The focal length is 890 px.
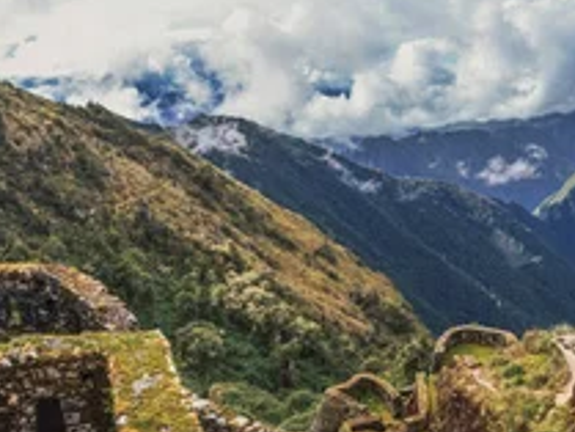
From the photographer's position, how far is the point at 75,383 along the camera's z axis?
12275 mm

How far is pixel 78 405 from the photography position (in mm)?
12315

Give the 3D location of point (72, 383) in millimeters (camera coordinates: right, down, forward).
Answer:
(-2955, 2327, 12268)

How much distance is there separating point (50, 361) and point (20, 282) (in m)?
7.40

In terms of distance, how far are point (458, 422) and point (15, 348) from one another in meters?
20.2

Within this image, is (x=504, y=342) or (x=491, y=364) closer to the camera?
(x=491, y=364)

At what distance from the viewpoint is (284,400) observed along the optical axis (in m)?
59.3

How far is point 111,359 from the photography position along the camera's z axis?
39.7 feet

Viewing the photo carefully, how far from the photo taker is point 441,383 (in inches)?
1331

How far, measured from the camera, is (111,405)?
11.9 meters

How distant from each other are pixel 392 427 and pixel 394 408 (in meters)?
6.80

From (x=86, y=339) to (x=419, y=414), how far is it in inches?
895

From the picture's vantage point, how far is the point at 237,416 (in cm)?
1162

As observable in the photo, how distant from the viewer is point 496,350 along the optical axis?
136 feet

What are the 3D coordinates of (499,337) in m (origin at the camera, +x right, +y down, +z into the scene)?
(10.69, 6.11, 44.26)

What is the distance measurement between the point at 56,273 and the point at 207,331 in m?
55.8

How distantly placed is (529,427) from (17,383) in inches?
668

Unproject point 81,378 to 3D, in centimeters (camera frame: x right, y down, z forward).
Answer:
(-284, 225, 1228)

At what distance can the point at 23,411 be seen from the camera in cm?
1215
